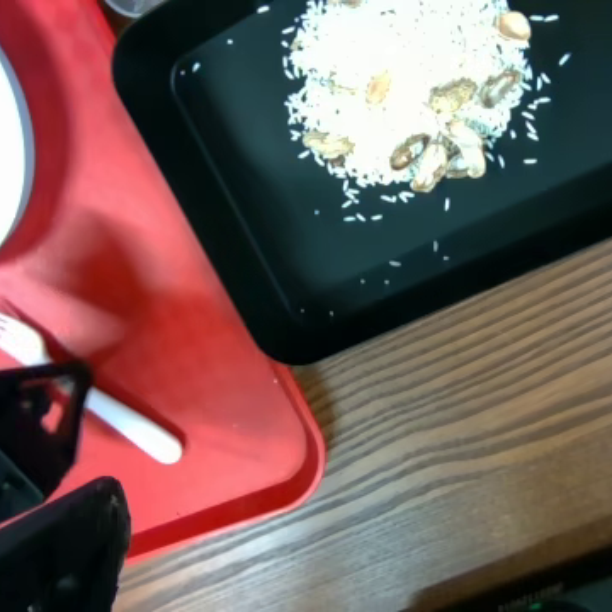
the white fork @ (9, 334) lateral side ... left
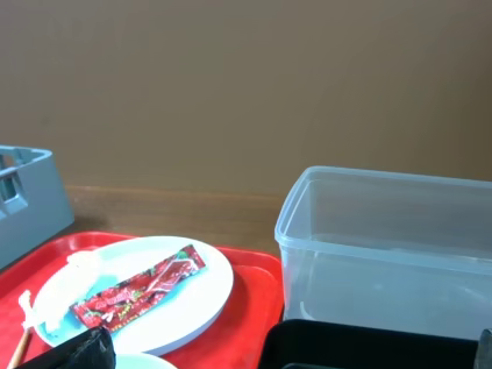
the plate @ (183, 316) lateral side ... left
